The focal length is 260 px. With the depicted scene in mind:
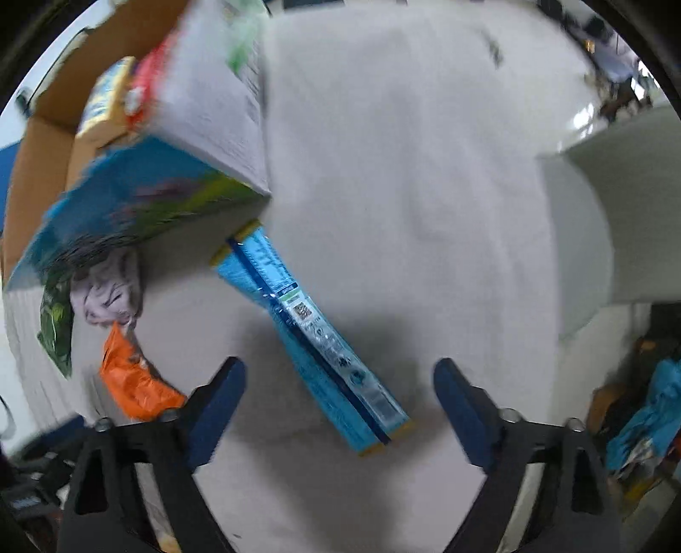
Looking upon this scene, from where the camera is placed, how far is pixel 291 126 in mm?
155

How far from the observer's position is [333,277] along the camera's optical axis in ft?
0.518

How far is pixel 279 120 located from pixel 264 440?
0.235 m

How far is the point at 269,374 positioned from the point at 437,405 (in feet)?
0.376

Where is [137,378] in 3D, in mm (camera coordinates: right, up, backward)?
(-168, -75, -161)

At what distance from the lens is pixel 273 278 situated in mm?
155

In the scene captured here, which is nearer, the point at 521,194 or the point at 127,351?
the point at 521,194

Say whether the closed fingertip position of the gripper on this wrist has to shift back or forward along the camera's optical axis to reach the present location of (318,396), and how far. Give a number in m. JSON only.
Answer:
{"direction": "forward", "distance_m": 0.027}

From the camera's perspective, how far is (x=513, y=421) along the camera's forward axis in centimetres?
6.4

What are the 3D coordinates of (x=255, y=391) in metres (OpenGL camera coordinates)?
(-0.058, -0.073, -0.167)

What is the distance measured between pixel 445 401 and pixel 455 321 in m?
0.066

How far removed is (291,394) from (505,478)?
0.473ft

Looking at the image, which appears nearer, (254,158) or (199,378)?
(254,158)

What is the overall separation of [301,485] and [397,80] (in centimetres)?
32.2

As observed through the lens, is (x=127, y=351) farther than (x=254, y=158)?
Yes

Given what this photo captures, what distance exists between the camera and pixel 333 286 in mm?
158

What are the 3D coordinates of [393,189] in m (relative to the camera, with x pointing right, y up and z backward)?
(0.034, 0.061, -0.152)

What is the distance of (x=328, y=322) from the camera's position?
157 mm

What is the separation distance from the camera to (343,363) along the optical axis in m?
0.153

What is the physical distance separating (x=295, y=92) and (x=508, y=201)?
6.73 inches

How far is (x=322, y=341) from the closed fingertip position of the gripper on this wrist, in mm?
27

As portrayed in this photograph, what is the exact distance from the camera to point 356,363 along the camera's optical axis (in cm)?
15.3

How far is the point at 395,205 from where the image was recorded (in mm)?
152

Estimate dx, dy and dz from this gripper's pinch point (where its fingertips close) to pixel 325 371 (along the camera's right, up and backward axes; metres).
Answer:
(-0.009, -0.014, -0.025)

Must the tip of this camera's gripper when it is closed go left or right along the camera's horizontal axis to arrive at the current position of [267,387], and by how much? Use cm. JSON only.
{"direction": "left", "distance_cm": 5.0}
